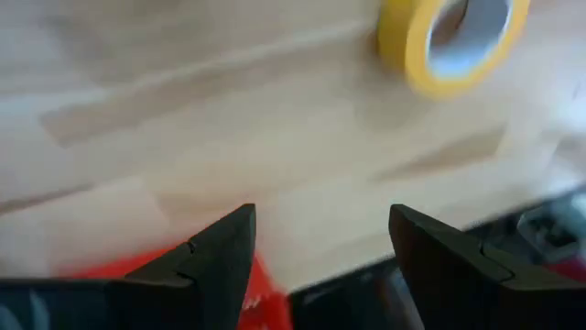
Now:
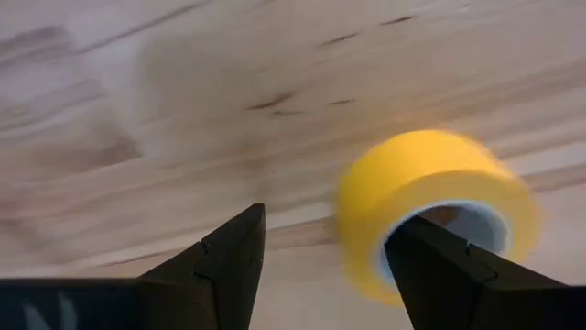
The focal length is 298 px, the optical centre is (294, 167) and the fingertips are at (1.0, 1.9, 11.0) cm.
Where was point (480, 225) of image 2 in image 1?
[494, 0]
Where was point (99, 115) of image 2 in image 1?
out of view
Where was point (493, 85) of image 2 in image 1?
out of view
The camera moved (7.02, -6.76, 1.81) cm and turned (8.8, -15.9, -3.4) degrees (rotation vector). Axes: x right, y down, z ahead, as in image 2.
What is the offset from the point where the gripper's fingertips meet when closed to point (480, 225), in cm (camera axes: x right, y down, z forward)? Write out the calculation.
Match in image 1: (494, 0)
Lens distortion: small
Corrected for the turn = (494, 0) rotated by (-8.8, 15.9, 3.4) degrees = (632, 37)
Disparity in y = 37 - 225 = -188 px
Pixels from centre = 37 - 167 = -130 px
Depth = (focal length · move down - pixels from centre · move ahead) / disparity = (298 · (-6.76) - (-130) · 1.81) / (-188) = (-2014.48 - (-235.3)) / (-188) = -1779.18 / (-188) = 9.5 cm
Right of the camera = (x - centre x) · depth / focal length = (480 - 294) · 9.5 / 298 = 5.9 cm
Down from the camera = (y - centre y) · depth / focal length = (225 - 167) · 9.5 / 298 = 1.8 cm
Offset = (right, down, depth) - fingertips = (5.9, 1.8, 9.5) - (1.0, 1.9, 11.0) = (4.9, -0.1, -1.5) cm
Is that point where the fingertips would close? maybe
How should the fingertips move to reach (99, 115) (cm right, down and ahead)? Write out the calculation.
Match in image 1: out of view, so can't triangulate
Estimated depth ≈ 9.4 cm
Right of the camera = (x - centre x) · depth / focal length = (99 - 294) · 9.4 / 298 = -6.2 cm
Down from the camera = (y - centre y) · depth / focal length = (115 - 167) · 9.4 / 298 = -1.6 cm
Offset = (right, down, depth) - fingertips = (-6.2, -1.6, 9.4) - (1.0, 1.9, 11.0) = (-7.2, -3.5, -1.6) cm
Is that point where the fingertips would close? no
